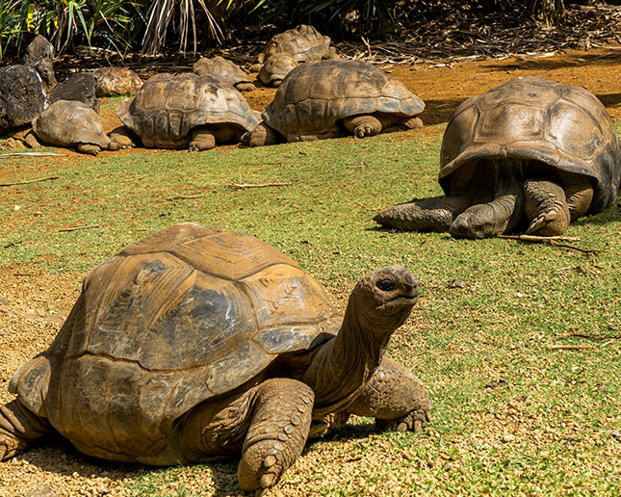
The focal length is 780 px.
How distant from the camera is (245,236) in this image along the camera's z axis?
2.93 metres

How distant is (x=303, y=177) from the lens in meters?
7.53

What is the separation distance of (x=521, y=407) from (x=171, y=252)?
1357 millimetres

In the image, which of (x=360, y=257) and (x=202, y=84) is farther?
(x=202, y=84)

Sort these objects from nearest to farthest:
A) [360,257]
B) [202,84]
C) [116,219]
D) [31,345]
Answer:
[31,345] → [360,257] → [116,219] → [202,84]

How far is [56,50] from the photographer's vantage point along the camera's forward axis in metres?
15.6

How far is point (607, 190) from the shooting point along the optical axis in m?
5.26

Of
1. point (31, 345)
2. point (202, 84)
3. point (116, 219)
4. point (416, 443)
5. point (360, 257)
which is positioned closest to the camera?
point (416, 443)

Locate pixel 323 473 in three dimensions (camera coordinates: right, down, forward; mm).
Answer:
(39, 698, 2415)

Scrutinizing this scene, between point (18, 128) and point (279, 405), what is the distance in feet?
31.4

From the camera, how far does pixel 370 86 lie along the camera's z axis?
9.50 meters

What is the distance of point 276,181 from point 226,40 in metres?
10.2

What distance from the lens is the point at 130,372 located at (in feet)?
8.40

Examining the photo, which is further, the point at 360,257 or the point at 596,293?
the point at 360,257

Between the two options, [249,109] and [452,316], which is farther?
[249,109]

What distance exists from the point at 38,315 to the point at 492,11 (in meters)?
14.8

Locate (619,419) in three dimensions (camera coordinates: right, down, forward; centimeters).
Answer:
(105, 58, 263)

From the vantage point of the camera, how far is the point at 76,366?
272 cm

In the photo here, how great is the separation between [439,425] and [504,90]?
3458 mm

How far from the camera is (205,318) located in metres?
2.54

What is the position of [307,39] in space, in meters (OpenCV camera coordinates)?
(-0.05, -3.90, 14.46)

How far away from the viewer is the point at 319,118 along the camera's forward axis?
958 centimetres

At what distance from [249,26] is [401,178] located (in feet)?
37.7
